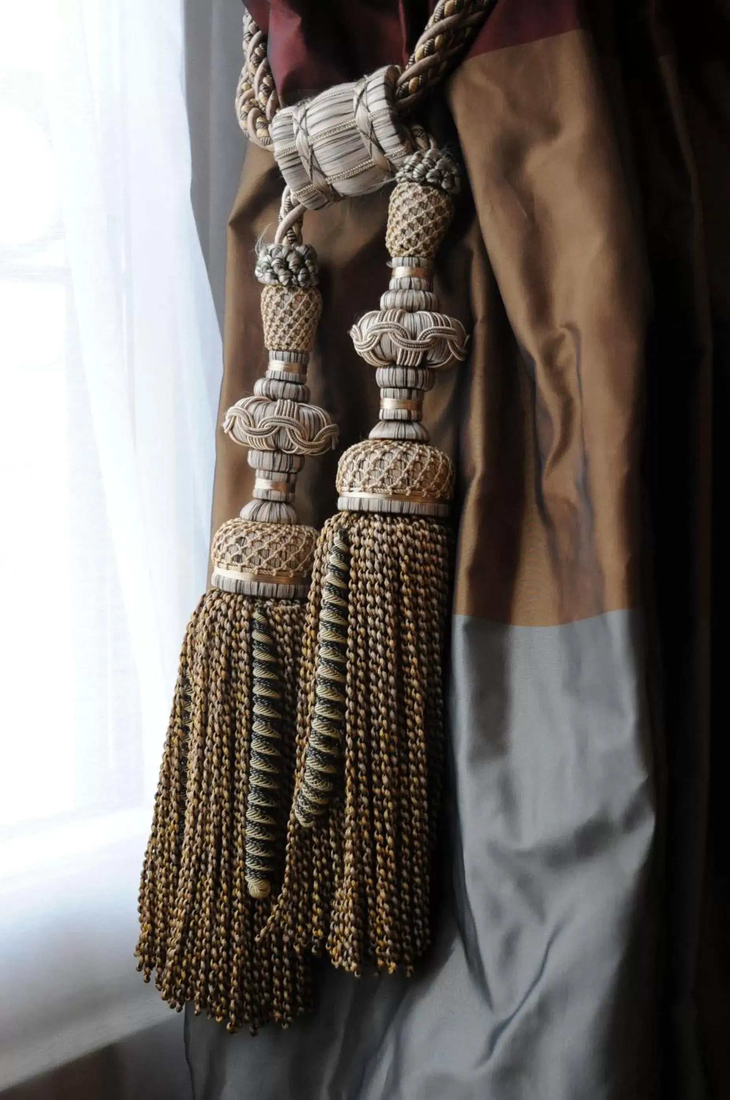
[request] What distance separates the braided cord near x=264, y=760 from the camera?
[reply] 42.8 centimetres.
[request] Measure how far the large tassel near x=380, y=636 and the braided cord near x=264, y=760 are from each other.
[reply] 6.3 centimetres.
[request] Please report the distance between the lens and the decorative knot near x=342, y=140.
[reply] 42.9 centimetres.
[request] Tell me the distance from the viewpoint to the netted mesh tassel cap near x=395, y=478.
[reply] 41.4 centimetres.
